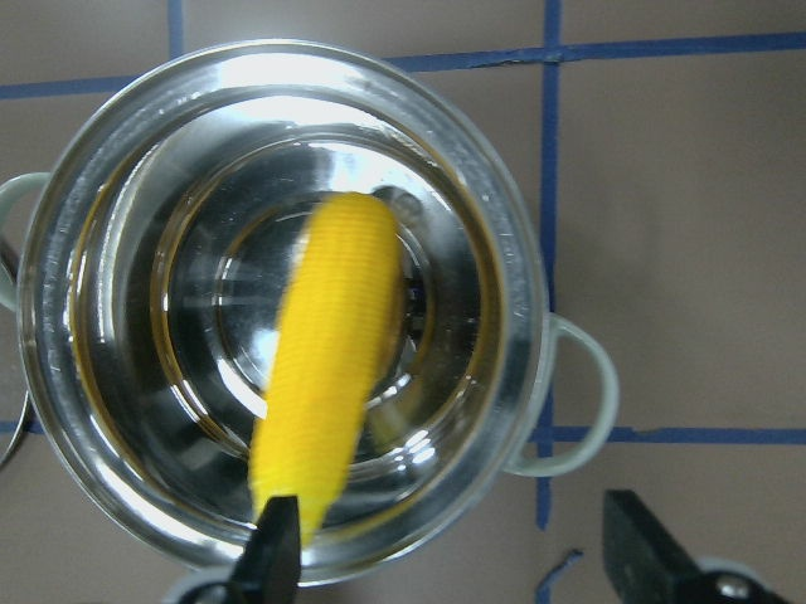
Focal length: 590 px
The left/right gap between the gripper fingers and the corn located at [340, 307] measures 4.1 centimetres left.
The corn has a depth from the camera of 25.1 centimetres.
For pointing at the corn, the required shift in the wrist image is up.
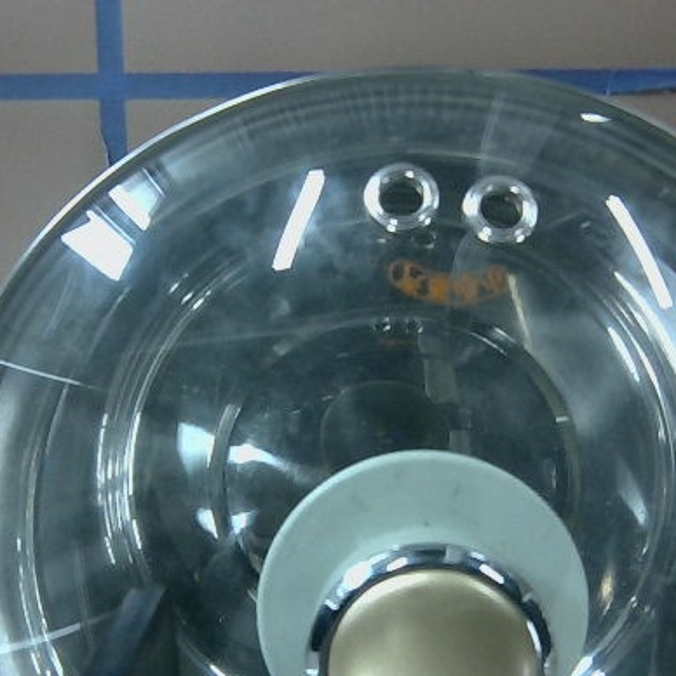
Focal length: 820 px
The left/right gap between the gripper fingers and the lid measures 1.5 centimetres left.
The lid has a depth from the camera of 20.1 centimetres.
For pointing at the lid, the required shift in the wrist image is up.
